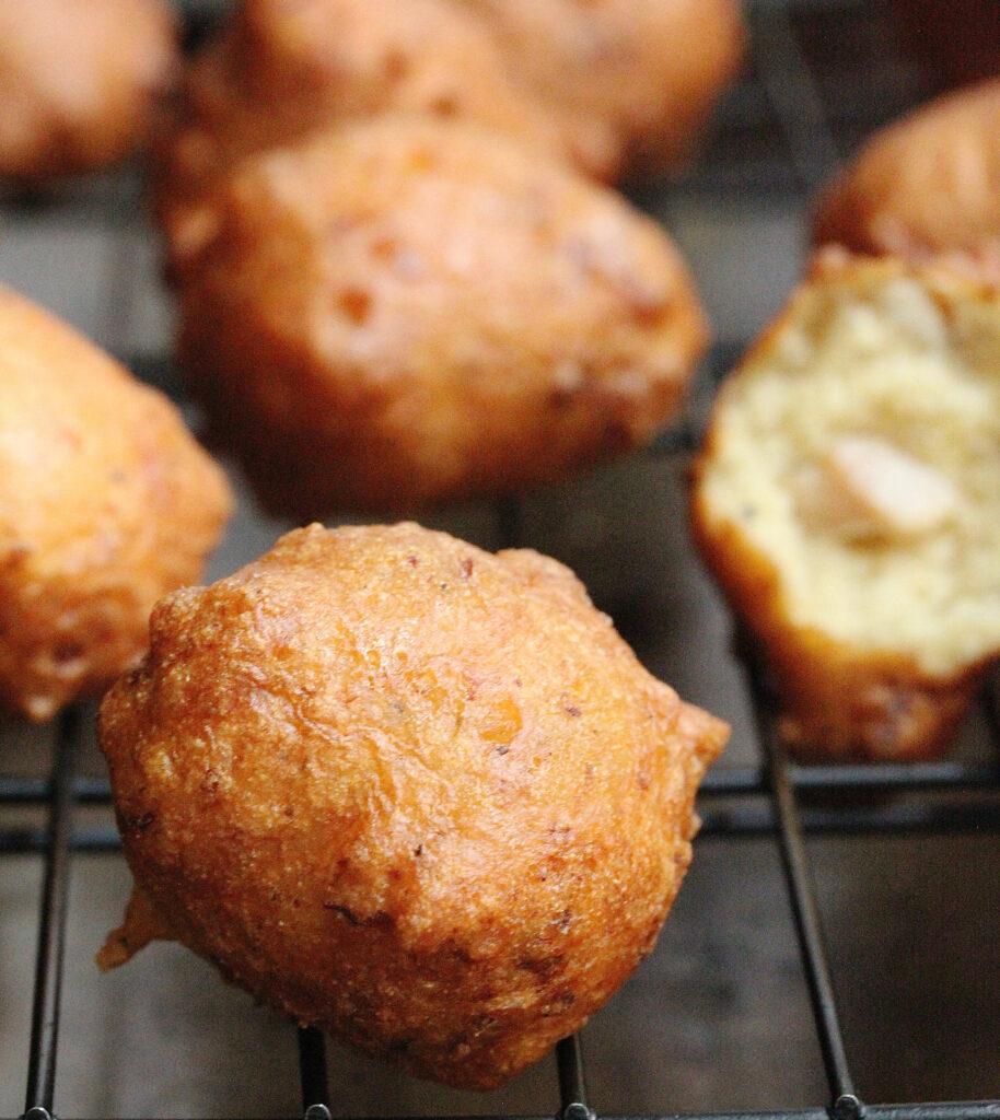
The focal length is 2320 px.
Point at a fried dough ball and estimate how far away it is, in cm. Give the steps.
Position in the image: (405, 792)
Edge pixels: (113, 689), (673, 895)
Size in pixels = sqrt((673 - 113)^2 + (895 - 689)^2) = 597 px
True size: about 4.5 cm
Depth = focal length * true size / size in pixels = 2320 * 4.5 / 597 = 17.5 cm
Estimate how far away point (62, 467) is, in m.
0.20
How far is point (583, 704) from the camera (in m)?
0.18
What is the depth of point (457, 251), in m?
0.23
